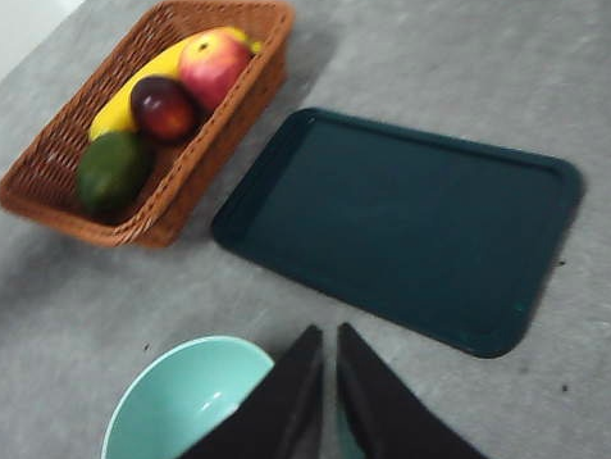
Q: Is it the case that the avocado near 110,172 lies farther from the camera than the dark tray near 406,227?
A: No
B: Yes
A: B
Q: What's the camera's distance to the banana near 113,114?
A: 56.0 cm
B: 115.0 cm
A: A
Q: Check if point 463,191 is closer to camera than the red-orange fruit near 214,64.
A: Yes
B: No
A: A
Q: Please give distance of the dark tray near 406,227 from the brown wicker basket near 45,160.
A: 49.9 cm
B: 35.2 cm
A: B
